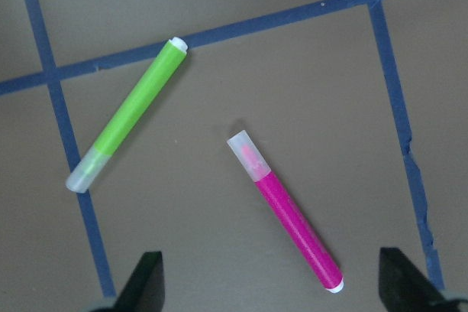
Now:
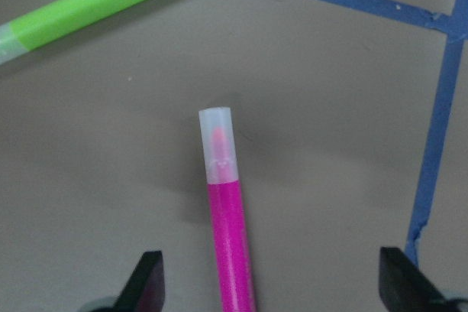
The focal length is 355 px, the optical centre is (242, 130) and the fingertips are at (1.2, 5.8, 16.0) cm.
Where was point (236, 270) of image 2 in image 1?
[296, 225]
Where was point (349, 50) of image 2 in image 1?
[303, 53]
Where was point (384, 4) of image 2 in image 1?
[312, 8]
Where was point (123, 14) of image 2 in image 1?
[153, 103]
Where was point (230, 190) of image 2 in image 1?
[270, 179]
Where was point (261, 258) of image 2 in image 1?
[310, 210]
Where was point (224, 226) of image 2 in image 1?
[276, 203]
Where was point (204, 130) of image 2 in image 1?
[235, 151]
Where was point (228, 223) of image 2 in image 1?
[277, 200]
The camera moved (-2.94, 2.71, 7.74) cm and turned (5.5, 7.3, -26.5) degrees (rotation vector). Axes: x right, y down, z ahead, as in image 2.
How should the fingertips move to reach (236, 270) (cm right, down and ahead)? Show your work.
Same point in image 1: (296, 225)
Lens distortion: small
With the camera's turn undone = (296, 225) rotated by (-5.5, -7.3, 26.5) degrees = (196, 265)
Disparity in x = 196 - 236 = -40 px
Pixels from centre = 196 - 242 = -46 px
Depth = (focal length × move right - pixels from centre × move ahead) / disparity = (355 × (-2.94) - (-46) × 7.74) / (-40) = (-1043.7 - (-356.04)) / (-40) = -687.66 / (-40) = 17.2 cm
Right of the camera = (x - centre x) × depth / focal length = (236 - 242) × 17.2 / 355 = -0.3 cm
Down from the camera = (y - centre y) × depth / focal length = (270 - 130) × 17.2 / 355 = 6.8 cm
Offset = (right, down, depth) - fingertips = (-0.3, 6.8, 17.2) - (1.2, 5.8, 16.0) = (-1.5, 1.0, 1.2) cm
Between the fingers? maybe
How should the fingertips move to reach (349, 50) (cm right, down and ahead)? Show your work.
Same point in image 1: (303, 53)
Lens distortion: small
With the camera's turn undone = (303, 53) rotated by (-5.5, -7.3, 26.5) degrees = (278, 112)
Disparity in x = 278 - 349 = -71 px
Pixels from centre = 278 - 242 = 36 px
Depth = (focal length × move right - pixels from centre × move ahead) / disparity = (355 × (-2.94) - 36 × 7.74) / (-71) = (-1043.7 - 278.64) / (-71) = -1322.34 / (-71) = 18.6 cm
Right of the camera = (x - centre x) × depth / focal length = (349 - 242) × 18.6 / 355 = 5.6 cm
Down from the camera = (y - centre y) × depth / focal length = (50 - 130) × 18.6 / 355 = -4.2 cm
Offset = (right, down, depth) - fingertips = (5.6, -4.2, 18.6) - (1.2, 5.8, 16.0) = (4.4, -10.0, 2.6) cm
Between the fingers? no
